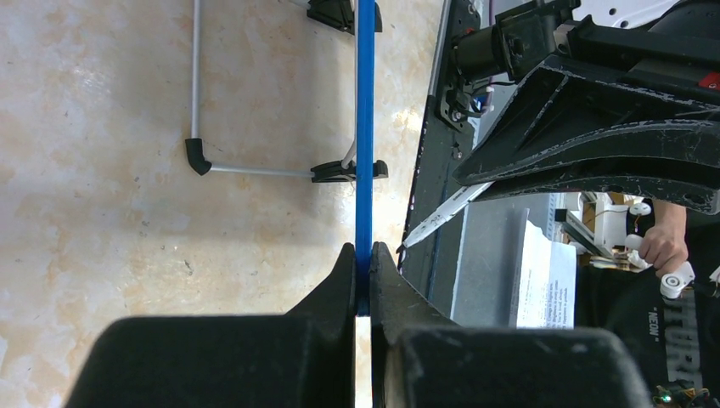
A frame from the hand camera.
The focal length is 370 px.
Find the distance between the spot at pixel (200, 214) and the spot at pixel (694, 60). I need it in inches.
11.1 in
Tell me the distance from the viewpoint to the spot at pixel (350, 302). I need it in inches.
3.5 in
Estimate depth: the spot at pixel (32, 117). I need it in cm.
19.4 cm
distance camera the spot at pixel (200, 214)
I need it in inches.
10.1 in
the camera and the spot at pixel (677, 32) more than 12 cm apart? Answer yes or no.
yes
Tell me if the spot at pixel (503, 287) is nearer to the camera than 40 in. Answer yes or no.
yes
